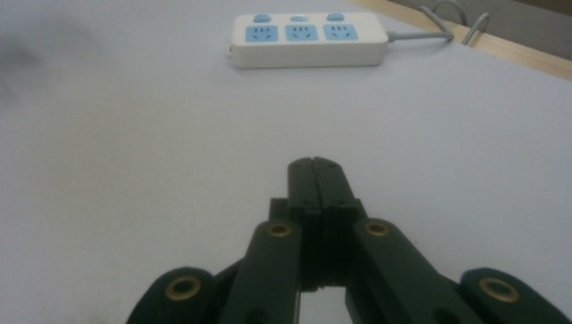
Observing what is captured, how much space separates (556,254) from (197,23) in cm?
43.1

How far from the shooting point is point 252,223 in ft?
0.679

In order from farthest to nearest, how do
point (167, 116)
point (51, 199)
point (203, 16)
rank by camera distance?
point (203, 16) > point (167, 116) > point (51, 199)

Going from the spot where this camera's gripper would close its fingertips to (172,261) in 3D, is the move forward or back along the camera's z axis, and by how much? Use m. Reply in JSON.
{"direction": "forward", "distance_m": 0.077}

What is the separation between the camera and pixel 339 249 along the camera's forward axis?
0.079m

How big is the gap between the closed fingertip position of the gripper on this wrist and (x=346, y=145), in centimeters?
15.0

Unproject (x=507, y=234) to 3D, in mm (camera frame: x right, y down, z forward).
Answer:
(155, 51, 203)

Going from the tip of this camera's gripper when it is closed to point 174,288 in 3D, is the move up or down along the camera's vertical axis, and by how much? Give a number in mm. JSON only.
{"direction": "down", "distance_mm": 18}

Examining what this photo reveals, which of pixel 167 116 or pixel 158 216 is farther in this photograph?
pixel 167 116

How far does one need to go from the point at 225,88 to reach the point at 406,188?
19.7 centimetres

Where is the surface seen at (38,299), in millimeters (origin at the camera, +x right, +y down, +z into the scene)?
(-148, 82, 175)

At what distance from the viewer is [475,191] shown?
0.738ft

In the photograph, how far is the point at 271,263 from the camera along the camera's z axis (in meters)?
0.059

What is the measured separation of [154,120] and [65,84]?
122mm

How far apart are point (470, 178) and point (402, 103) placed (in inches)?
3.79

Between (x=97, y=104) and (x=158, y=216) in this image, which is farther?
(x=97, y=104)

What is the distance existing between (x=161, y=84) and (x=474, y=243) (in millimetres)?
311

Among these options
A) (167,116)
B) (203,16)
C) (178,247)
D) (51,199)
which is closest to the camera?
(178,247)

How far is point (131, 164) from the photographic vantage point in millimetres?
239

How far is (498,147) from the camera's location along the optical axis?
0.252 metres

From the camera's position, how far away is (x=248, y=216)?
210mm

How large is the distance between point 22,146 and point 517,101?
462mm

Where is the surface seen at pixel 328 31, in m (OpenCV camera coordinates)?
(0.046, -0.140, 0.315)

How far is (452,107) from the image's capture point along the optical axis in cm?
28.5

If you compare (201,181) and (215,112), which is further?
(215,112)

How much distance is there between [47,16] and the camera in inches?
15.58

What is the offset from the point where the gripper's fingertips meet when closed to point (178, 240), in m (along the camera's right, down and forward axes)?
(-0.081, 0.047, 0.086)
